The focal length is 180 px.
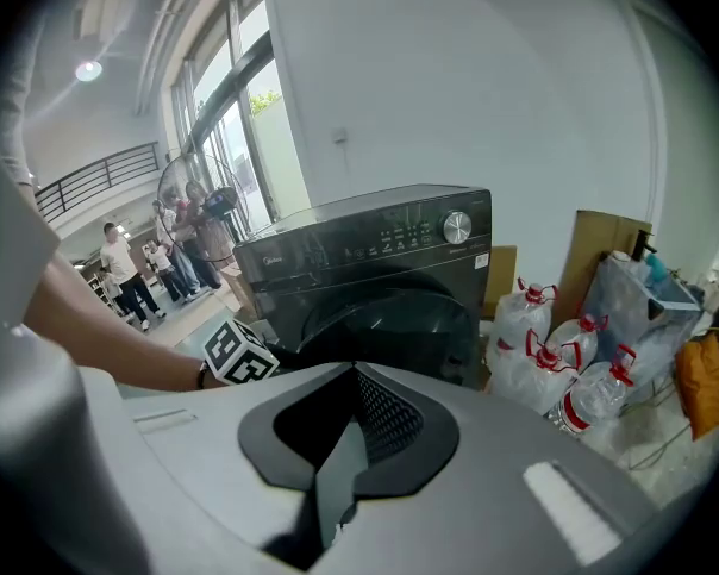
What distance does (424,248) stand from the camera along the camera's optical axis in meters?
0.34

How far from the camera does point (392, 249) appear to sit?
33.7 cm

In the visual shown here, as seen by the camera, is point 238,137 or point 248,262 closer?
point 248,262

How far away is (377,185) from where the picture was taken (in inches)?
38.25

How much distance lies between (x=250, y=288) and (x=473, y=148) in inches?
42.72

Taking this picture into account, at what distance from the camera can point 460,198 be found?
29.2 cm

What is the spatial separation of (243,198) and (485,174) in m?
2.65

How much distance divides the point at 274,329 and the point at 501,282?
1.14 meters

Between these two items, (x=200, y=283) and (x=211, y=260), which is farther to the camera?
(x=200, y=283)

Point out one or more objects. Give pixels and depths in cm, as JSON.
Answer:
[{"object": "machine", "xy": [368, 257], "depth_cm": 34.4}]

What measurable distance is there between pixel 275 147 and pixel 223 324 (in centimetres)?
198.6

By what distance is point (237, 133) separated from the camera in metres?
1.49

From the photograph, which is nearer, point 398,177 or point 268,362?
point 268,362

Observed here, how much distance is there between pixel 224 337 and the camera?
0.21 meters

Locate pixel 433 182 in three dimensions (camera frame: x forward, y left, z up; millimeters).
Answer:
(828, -397, 551)

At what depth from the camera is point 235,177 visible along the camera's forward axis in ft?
6.21

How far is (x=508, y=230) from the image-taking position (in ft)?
2.52

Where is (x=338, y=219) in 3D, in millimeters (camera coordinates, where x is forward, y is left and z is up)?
(309, 37, 122)
